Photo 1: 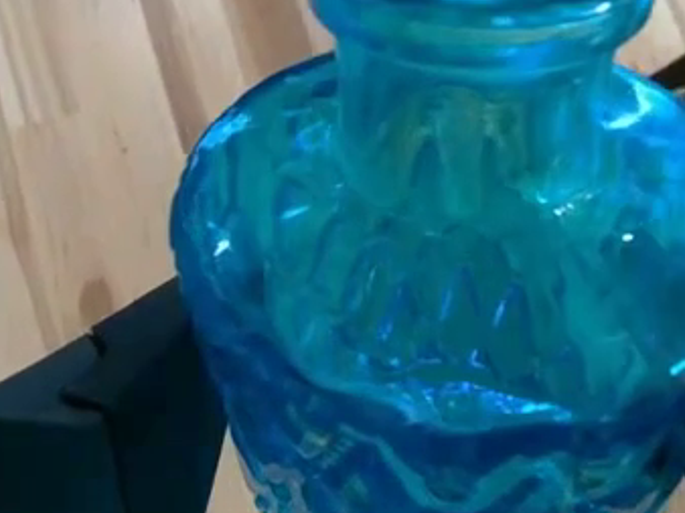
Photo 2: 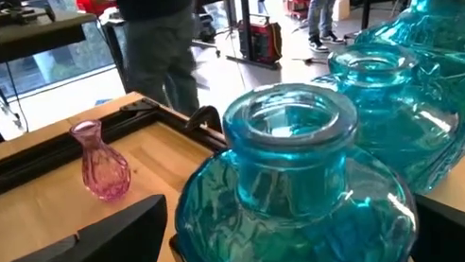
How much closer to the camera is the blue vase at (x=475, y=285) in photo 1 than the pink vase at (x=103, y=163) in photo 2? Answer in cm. 33.9 centimeters
